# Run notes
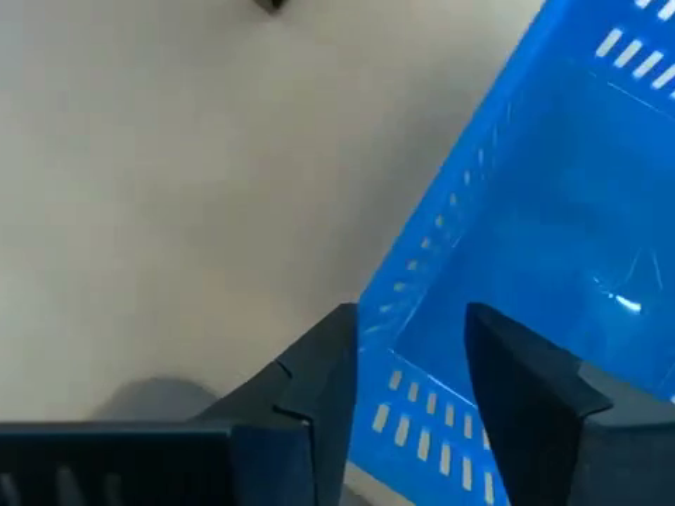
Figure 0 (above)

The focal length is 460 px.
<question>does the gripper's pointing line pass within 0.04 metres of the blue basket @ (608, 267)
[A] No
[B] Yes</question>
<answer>A</answer>
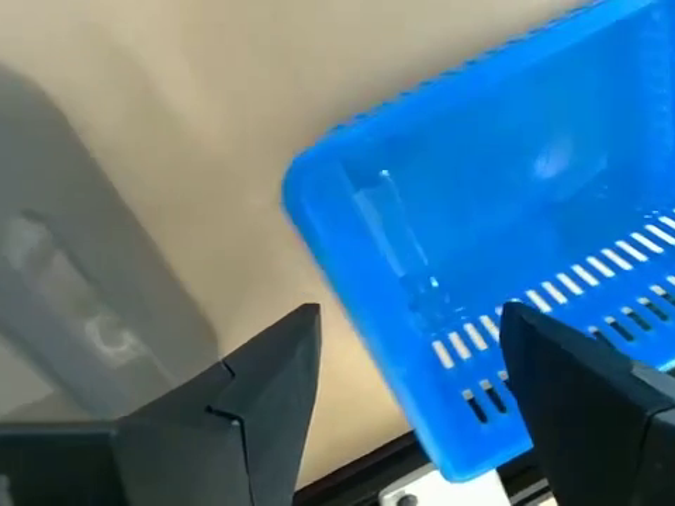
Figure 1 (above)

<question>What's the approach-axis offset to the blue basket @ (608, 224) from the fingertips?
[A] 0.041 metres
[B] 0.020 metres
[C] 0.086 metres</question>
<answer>C</answer>
